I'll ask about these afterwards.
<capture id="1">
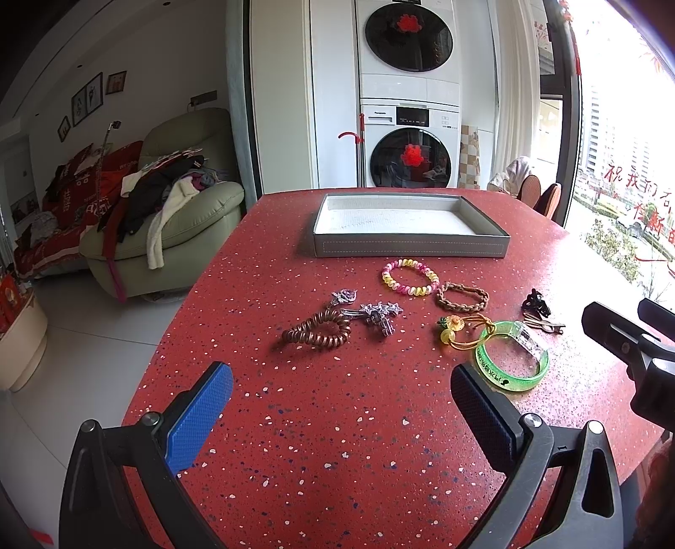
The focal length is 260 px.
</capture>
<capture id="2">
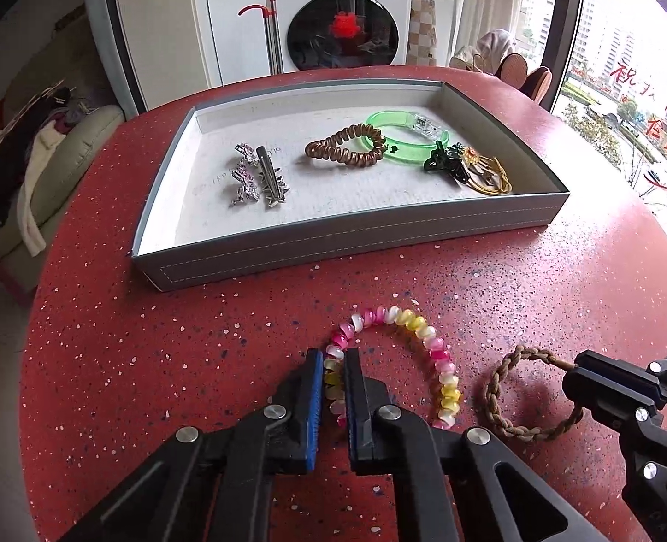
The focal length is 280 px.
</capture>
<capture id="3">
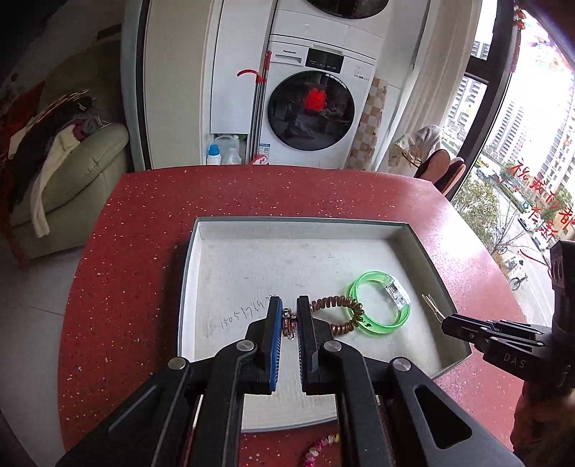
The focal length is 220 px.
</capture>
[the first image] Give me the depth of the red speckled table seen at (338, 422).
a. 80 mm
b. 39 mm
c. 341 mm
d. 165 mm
d

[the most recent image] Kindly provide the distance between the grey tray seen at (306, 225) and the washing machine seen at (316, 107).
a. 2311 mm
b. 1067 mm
b

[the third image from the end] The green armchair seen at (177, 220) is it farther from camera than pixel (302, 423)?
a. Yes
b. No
a

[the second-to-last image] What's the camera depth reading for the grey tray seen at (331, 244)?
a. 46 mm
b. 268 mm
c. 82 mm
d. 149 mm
d

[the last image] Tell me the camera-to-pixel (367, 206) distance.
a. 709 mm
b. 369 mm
b

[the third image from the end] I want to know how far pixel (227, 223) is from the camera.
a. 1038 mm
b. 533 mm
a

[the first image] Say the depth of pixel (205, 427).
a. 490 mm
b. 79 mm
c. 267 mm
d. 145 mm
b

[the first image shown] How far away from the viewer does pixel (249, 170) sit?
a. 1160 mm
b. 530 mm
a

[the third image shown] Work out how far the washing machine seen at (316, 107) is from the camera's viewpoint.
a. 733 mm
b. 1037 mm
b

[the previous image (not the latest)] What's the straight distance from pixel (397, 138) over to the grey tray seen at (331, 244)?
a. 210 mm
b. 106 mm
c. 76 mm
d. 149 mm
d

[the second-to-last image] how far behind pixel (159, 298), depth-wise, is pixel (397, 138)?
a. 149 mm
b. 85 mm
b

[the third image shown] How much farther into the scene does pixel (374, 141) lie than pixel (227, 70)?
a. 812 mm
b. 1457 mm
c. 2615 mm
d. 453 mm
d

